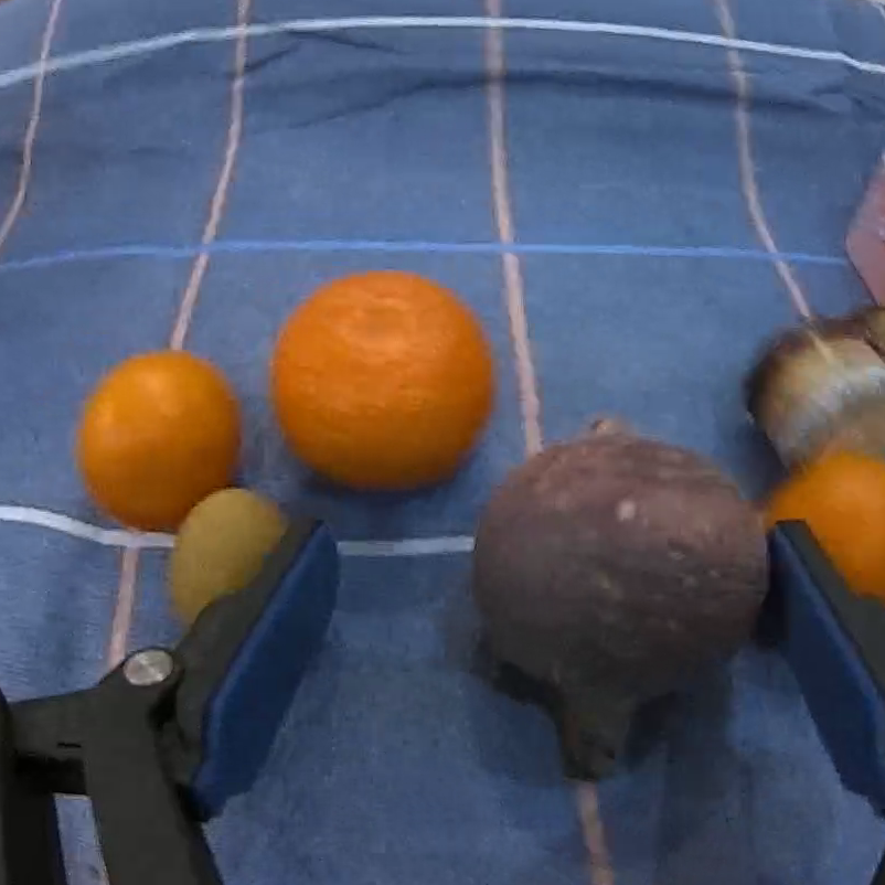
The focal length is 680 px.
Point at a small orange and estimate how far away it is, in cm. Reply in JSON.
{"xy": [381, 373], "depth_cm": 12.4}
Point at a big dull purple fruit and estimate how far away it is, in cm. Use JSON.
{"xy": [619, 557], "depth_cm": 9.2}
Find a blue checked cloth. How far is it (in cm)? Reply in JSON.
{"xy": [614, 145], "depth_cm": 22.5}
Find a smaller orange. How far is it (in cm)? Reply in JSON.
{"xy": [859, 508], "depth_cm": 11.8}
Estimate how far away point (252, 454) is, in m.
0.141
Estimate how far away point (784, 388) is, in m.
0.144
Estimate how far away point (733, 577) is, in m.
0.096
